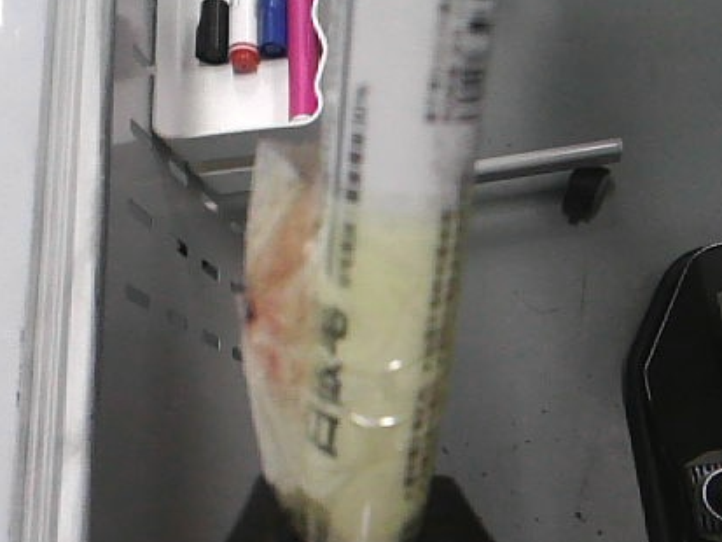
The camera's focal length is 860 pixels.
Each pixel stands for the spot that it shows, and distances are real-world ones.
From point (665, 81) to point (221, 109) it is 89.3 cm.
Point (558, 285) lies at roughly 111.4 cm from the camera.
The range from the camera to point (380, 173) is 9.3 cm.
